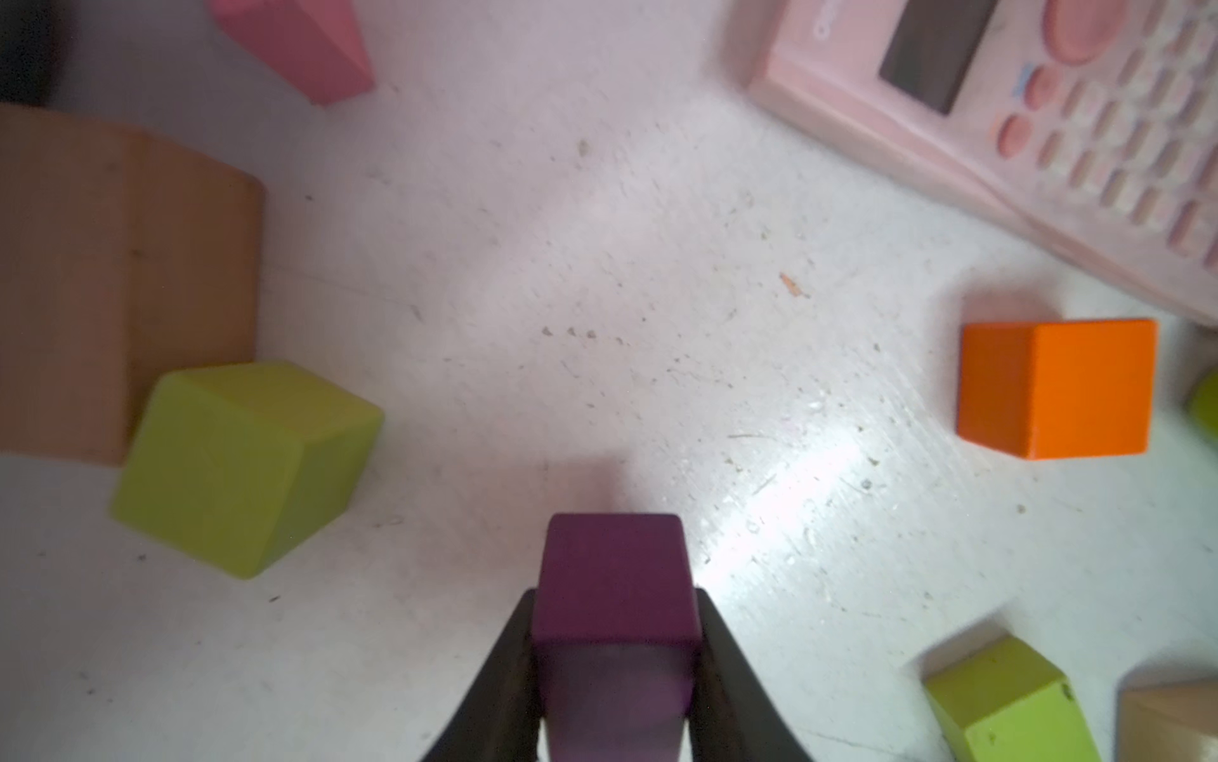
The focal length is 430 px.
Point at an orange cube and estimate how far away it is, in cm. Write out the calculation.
Position in the image: (1054, 389)
Edges: (1055, 322), (1059, 459)
Span in pixels = sqrt((1059 - 1055)^2 + (459 - 322)^2) = 137 px
Physical span: about 2.9 cm
Depth = focal length * physical span / span in pixels = 430 * 2.9 / 137 = 9.1 cm
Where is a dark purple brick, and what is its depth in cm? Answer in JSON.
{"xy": [612, 568], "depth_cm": 8.2}
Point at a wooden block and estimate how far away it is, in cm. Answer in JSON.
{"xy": [118, 277], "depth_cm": 7.5}
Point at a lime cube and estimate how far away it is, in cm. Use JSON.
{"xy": [245, 461], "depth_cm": 7.9}
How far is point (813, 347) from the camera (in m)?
0.108
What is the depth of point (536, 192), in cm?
10.2
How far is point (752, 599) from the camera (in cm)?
11.6
